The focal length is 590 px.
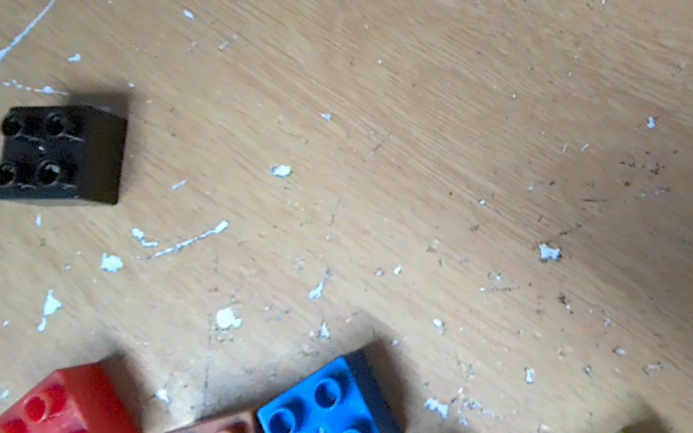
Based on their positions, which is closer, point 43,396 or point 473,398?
point 473,398

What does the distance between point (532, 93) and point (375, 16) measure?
68 mm

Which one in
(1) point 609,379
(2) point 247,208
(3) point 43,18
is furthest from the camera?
(3) point 43,18

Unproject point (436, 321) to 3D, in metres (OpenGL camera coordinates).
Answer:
(0.033, -0.034, -0.211)

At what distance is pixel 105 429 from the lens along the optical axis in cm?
23.1

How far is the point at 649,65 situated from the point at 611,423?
11.8 centimetres

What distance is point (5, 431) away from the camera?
0.229m

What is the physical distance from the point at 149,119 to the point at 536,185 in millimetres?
152

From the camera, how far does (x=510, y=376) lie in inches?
7.89

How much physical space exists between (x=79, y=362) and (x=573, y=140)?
7.63 inches

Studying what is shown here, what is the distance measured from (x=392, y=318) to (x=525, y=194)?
0.062m

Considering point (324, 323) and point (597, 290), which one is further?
point (324, 323)

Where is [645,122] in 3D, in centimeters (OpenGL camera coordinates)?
(10.7, 3.1, -19.3)

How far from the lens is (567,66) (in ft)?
0.670

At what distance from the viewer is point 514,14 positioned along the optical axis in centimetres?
21.3

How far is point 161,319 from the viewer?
0.801ft

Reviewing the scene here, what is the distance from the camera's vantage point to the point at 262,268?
23.4 cm

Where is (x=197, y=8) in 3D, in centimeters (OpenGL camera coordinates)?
(-5.6, 7.9, -25.5)

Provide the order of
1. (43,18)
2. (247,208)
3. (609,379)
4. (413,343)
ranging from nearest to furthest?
(609,379)
(413,343)
(247,208)
(43,18)

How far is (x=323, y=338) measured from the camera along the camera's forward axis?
0.732 ft

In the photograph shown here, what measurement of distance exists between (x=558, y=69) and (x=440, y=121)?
0.156 ft

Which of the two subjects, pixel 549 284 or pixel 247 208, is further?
pixel 247 208

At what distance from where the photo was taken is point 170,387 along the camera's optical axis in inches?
9.44
